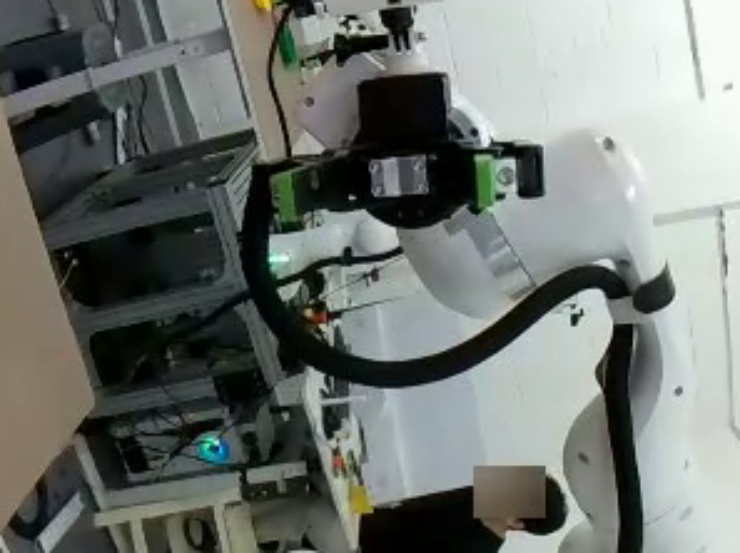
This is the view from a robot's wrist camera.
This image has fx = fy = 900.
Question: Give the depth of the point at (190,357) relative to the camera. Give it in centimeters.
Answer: 266.9

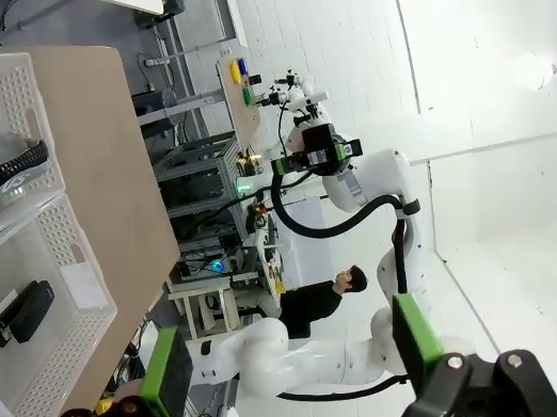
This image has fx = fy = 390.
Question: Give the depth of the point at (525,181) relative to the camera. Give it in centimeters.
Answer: 321.7

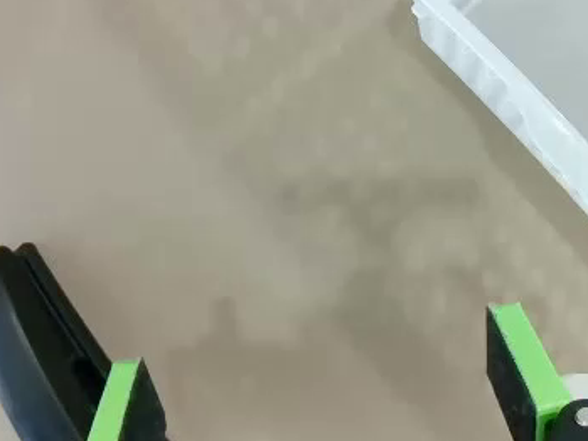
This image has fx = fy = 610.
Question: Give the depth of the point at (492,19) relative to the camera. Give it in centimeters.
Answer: 25.3

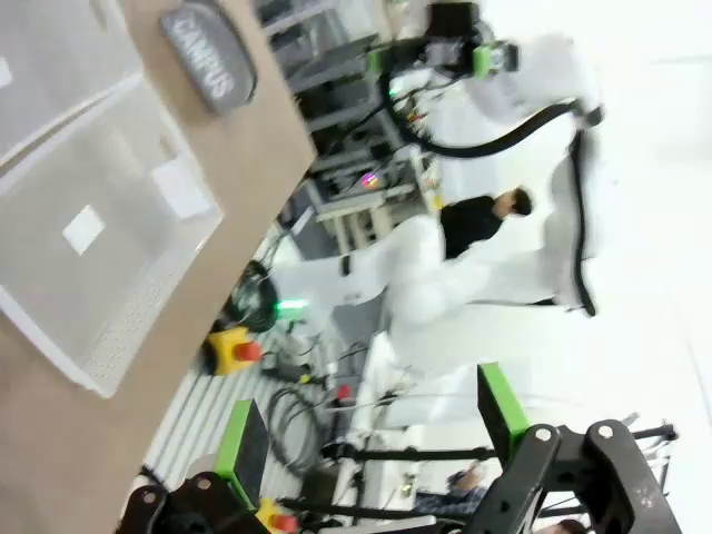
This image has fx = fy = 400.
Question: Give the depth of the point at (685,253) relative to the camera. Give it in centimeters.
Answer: 195.5

